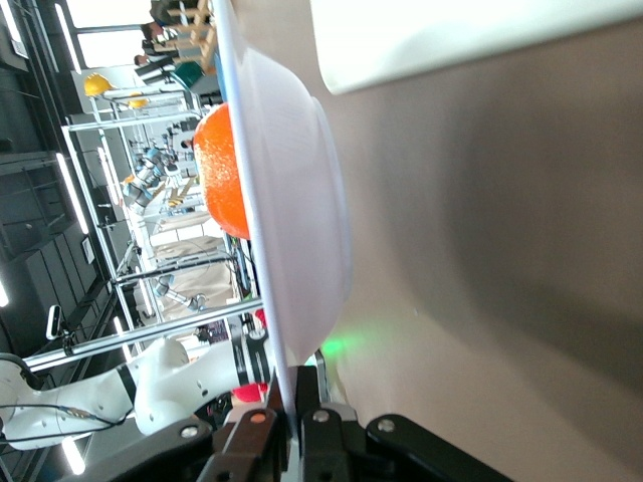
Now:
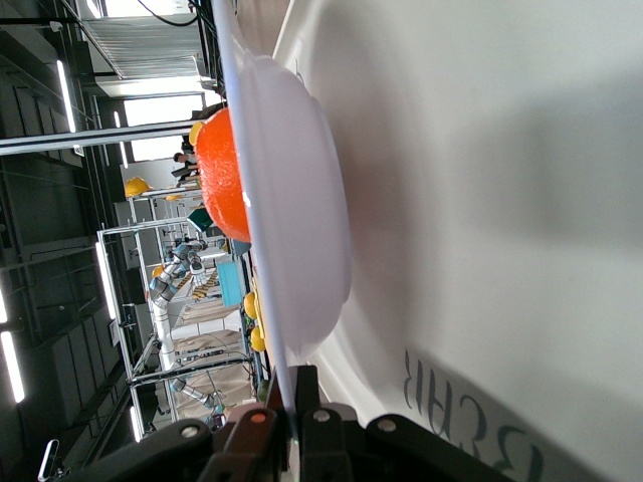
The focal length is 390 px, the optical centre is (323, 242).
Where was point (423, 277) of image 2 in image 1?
out of view
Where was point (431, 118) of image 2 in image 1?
out of view
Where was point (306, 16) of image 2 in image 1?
out of view
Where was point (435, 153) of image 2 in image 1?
out of view
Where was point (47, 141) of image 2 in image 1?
out of view
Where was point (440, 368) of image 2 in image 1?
out of view
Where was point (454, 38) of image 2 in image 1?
out of view
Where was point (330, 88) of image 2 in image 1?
out of view
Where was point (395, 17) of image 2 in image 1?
out of view
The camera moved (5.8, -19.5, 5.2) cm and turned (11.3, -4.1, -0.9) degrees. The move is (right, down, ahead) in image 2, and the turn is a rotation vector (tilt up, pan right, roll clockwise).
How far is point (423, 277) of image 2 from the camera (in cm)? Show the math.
Same point in image 1: out of view, so can't triangulate
Depth ≈ 14.6 cm
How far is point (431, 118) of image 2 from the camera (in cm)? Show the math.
Same point in image 1: out of view, so can't triangulate
Depth ≈ 12.3 cm
